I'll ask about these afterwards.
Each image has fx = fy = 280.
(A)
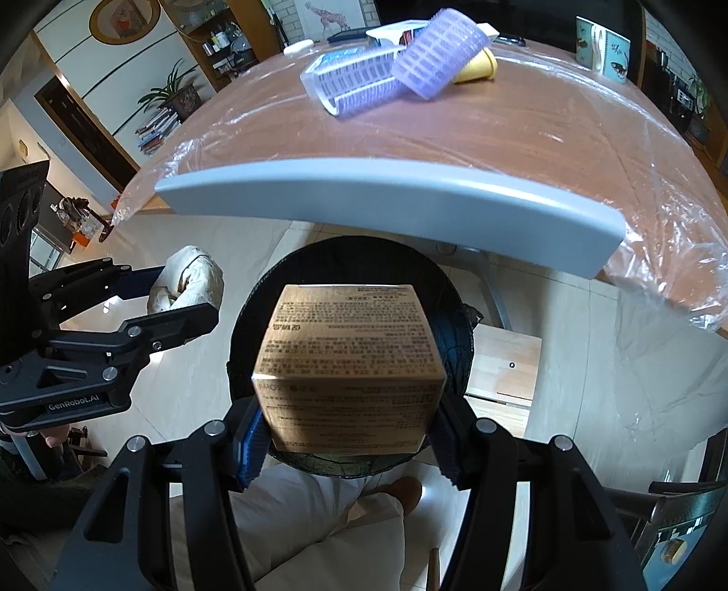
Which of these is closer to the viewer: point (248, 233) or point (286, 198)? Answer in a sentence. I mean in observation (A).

Measured from the camera, the closer of point (248, 233) and point (286, 198) is point (286, 198).

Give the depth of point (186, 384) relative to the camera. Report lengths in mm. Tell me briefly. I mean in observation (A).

In camera coordinates, point (186, 384) has a depth of 1093 mm.

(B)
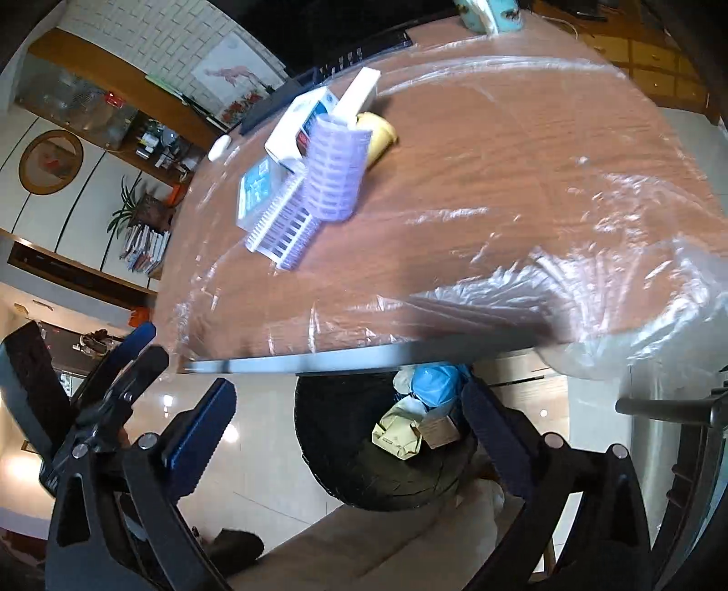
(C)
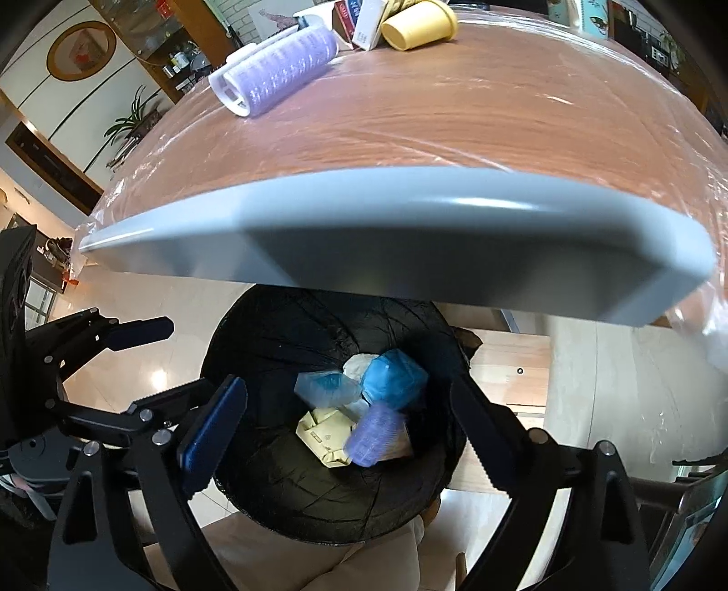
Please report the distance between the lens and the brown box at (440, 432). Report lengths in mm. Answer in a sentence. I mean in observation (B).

The distance between the lens and the brown box at (440, 432) is 374 mm.

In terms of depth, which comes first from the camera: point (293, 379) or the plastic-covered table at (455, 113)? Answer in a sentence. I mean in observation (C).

Depth-wise, of point (293, 379) and the plastic-covered table at (455, 113), the nearer is the plastic-covered table at (455, 113).

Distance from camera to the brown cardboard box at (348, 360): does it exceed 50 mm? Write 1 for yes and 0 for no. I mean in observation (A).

1

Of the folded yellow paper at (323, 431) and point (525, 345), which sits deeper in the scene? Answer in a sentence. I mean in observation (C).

Looking at the folded yellow paper at (323, 431) and point (525, 345), the one further back is point (525, 345).

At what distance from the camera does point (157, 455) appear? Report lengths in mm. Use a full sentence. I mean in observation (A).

The distance from the camera to point (157, 455) comes out to 63 mm.

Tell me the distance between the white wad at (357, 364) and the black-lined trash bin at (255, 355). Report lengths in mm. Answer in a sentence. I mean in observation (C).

A string stretched from the white wad at (357, 364) to the black-lined trash bin at (255, 355) would measure 147 mm.

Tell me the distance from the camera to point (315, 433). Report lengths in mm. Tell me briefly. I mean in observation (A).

From the lens, point (315, 433) is about 91 mm away.

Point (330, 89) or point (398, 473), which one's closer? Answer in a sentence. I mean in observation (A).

Of point (398, 473) and point (330, 89), nearest the camera position is point (330, 89).

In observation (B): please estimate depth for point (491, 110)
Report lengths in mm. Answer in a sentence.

From where the picture was taken, point (491, 110) is about 161 mm away.

